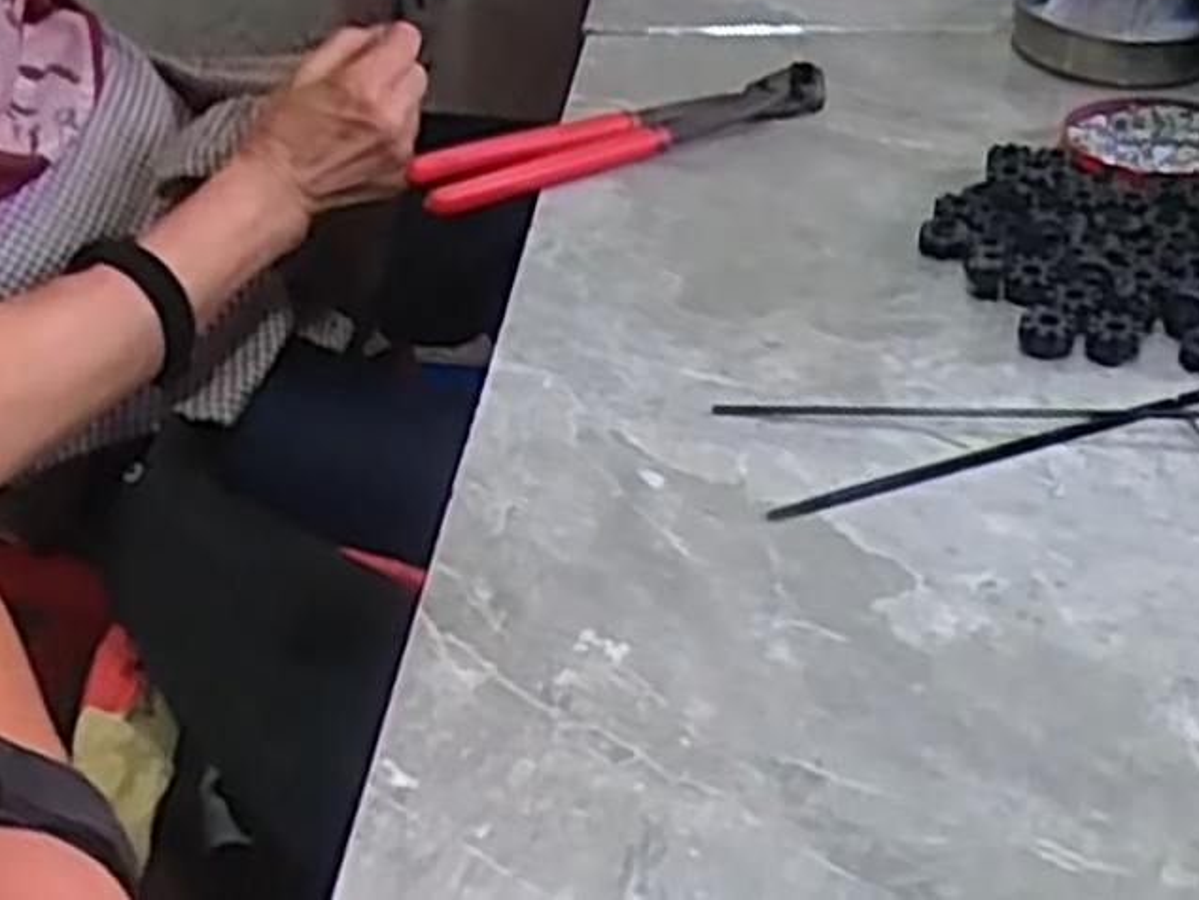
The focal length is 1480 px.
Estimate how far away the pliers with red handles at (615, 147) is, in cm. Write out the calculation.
Endpoints: (418, 187), (827, 86)
Physical span ≈ 19.3 cm
Span in the image = √((827 - 418)² + (187 - 86)²) = 421 px
Depth = focal length · physical span / span in the image = 1480 · 19.3 / 421 = 67.8 cm
